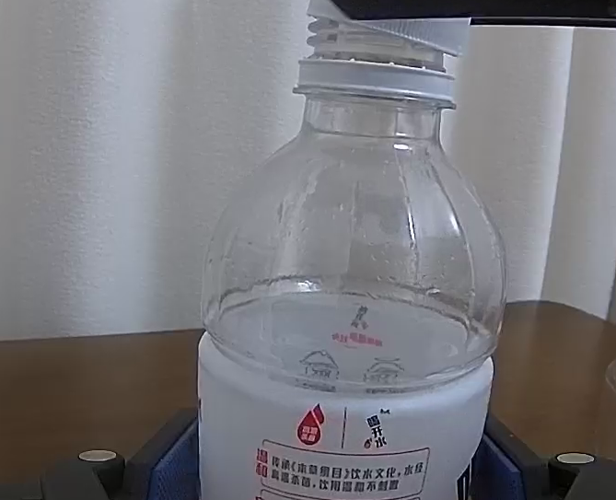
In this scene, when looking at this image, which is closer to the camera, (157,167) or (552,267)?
(157,167)

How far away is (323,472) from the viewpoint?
4.40 inches

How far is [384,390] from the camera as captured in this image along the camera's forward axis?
0.366 feet

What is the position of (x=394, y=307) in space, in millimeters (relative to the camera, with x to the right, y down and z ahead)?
(14, 9, 114)

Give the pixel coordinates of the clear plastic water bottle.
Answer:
(350, 304)

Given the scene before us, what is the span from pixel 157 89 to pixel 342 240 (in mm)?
395

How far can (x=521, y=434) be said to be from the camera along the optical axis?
36.7 centimetres

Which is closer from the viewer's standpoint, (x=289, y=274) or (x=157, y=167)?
(x=289, y=274)

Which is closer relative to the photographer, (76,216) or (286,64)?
(76,216)

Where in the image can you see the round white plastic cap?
[435, 31]

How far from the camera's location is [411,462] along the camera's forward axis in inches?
4.45

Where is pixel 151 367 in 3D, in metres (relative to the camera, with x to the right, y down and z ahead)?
(-0.096, 0.071, 0.413)

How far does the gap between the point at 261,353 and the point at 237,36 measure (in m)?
0.425

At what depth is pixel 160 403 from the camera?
1.196 feet

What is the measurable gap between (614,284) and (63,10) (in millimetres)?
601

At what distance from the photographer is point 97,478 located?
3.75 inches

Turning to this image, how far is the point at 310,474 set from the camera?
0.112 m

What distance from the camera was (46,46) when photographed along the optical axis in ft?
1.419

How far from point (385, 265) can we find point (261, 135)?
423 mm
